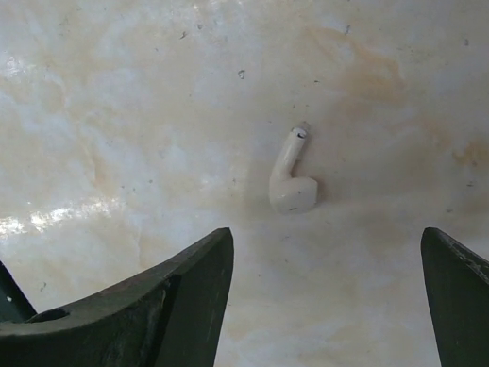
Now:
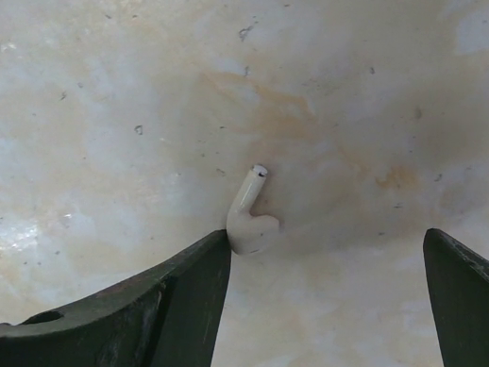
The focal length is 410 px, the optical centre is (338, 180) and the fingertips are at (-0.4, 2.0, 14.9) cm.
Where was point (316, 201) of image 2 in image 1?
[390, 167]
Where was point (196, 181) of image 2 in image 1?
[283, 131]
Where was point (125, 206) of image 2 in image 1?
[215, 145]
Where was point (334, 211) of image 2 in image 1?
[406, 180]
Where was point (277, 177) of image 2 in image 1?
[358, 138]
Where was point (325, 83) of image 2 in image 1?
[419, 49]
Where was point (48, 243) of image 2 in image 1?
[145, 171]
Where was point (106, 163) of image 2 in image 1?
[207, 102]
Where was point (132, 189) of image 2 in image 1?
[225, 130]
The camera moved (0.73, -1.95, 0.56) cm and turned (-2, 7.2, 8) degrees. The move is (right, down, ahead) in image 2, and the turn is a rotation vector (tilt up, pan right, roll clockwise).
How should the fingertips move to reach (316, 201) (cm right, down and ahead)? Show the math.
Same point in image 1: (390, 167)
Lens distortion: small
Without the rotation = (390, 167) rotated by (2, -7.2, -8) degrees = (335, 149)
Parallax in y = 149 - 201 = -52 px
Pixels from centre = 149 - 180 = -31 px
Depth = (focal length * move down - pixels from centre * move ahead) / parallax = (410 * (-1.95) - (-31) * 0.56) / (-52) = (-799.5 - (-17.36)) / (-52) = -782.14 / (-52) = 15.0 cm
Right of the camera = (x - centre x) * depth / focal length = (316 - 338) * 15.0 / 410 = -0.8 cm
Down from the camera = (y - centre y) * depth / focal length = (201 - 180) * 15.0 / 410 = 0.8 cm
From the fingertips = (right, down, depth) - fingertips = (-0.8, 0.8, 15.0) - (-0.4, 2.0, 14.9) = (-0.4, -1.2, 0.1) cm
Between the fingers? maybe
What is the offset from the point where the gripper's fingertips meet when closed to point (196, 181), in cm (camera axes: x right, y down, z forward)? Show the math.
Same point in image 1: (283, 131)
Lens distortion: small
Without the rotation = (283, 131) rotated by (2, -7.2, -8) degrees = (222, 127)
Parallax in y = 127 - 181 = -54 px
Pixels from centre = 127 - 180 = -53 px
Depth = (focal length * move down - pixels from centre * move ahead) / parallax = (410 * (-1.95) - (-53) * 0.56) / (-54) = (-799.5 - (-29.68)) / (-54) = -769.82 / (-54) = 14.3 cm
Right of the camera = (x - centre x) * depth / focal length = (196 - 338) * 14.3 / 410 = -5.0 cm
Down from the camera = (y - centre y) * depth / focal length = (181 - 180) * 14.3 / 410 = 0.0 cm
From the fingertips = (right, down, depth) - fingertips = (-5.0, 0.0, 14.3) - (-0.4, 2.0, 14.9) = (-4.6, -2.0, -0.6) cm
Between the fingers? maybe
